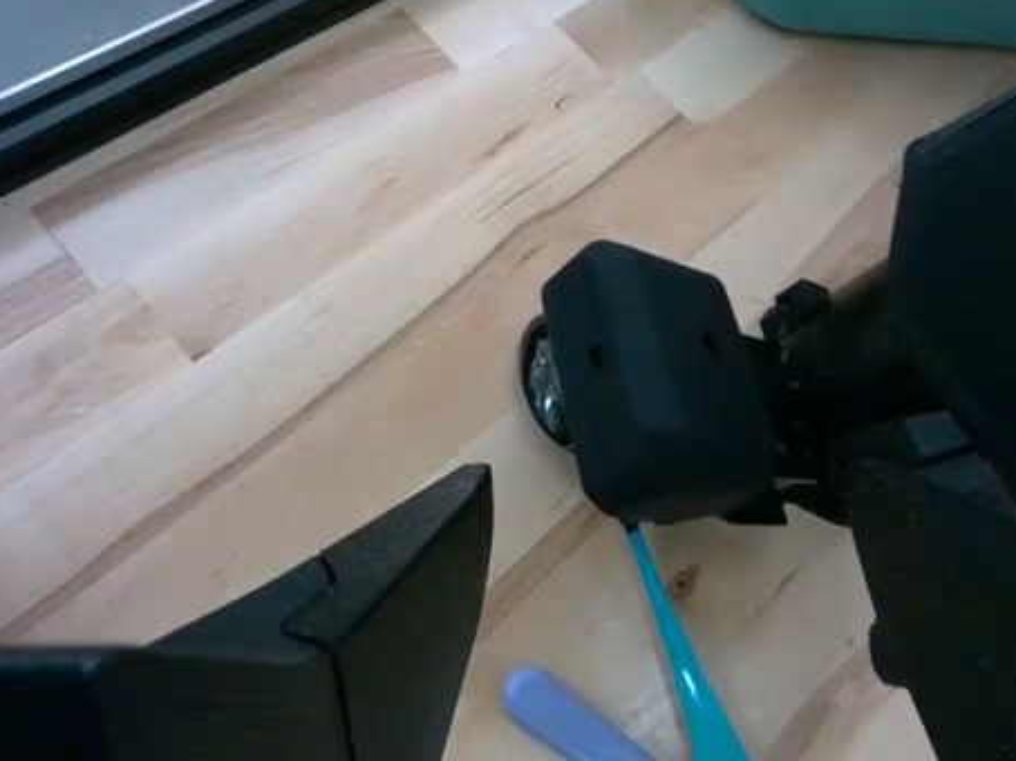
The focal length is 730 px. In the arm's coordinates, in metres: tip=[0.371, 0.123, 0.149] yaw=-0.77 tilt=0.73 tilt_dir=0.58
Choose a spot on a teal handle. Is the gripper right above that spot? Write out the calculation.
Teal handle: at (708, 726)
Spot straight below the gripper: (550, 577)
Offset right in the image ≈ 0.056 m
Offset up in the image ≈ -0.050 m
Image right, in the arm's axes = (cos(yaw), sin(yaw)) = (cos(-0.77), sin(-0.77)) = (0.718, -0.696)
Image up, in the arm's axes = (-sin(yaw), cos(yaw)) = (0.696, 0.718)
Move = offset right × image right + offset up × image up = 0.056 × (0.718, -0.696) + (-0.050) × (0.696, 0.718) = (0.005, -0.075) m
New position = tip + move = (0.371, 0.123) + (0.005, -0.075) = (0.376, 0.048) m
Length of the move = √(0.005² + (-0.075)²) = 0.075 m
Lined up (within 0.02 m)? 0.075 ≥ 0.02, so no
